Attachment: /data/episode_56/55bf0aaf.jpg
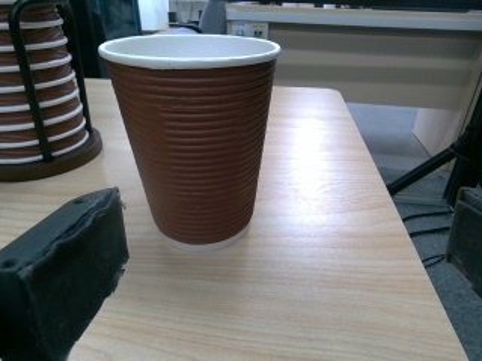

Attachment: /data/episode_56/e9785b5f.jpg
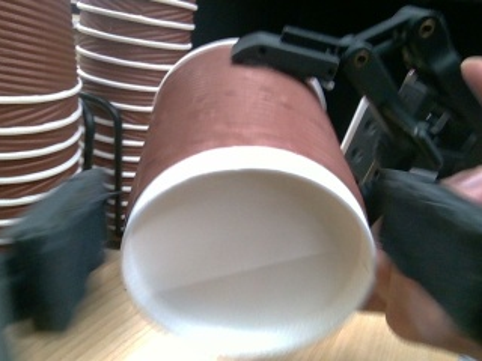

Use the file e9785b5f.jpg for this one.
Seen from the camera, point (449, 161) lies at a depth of 16cm.
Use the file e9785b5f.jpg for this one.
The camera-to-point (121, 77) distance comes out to 22cm.
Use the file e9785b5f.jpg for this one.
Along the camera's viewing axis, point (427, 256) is 8cm out.
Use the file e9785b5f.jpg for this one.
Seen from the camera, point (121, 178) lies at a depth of 25cm.
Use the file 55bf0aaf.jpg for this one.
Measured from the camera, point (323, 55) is 156cm away.
